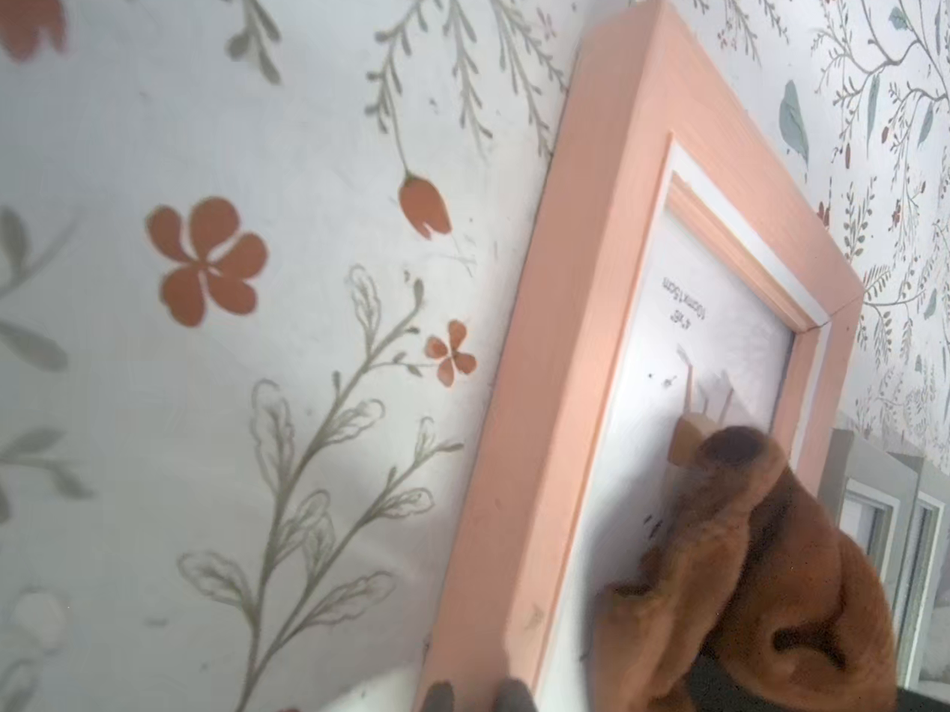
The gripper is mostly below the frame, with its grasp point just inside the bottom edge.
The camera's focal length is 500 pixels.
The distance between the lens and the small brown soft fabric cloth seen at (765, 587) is 5 inches.
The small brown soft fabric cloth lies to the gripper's right.
